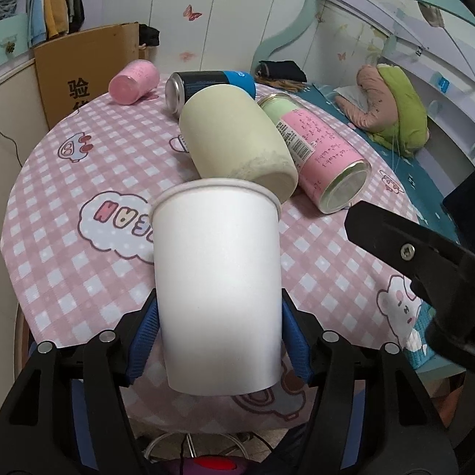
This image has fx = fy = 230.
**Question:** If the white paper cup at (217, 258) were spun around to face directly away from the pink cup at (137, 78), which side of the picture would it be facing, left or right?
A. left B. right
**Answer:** B

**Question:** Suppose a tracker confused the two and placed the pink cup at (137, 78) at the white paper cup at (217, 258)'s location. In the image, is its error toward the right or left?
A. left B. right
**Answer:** B

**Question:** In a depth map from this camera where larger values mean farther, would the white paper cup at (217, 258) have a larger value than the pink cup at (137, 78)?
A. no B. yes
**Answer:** A

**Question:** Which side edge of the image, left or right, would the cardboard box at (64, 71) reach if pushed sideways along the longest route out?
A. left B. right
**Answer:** B

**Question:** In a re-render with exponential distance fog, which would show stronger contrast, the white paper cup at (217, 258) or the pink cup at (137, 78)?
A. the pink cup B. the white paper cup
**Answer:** B

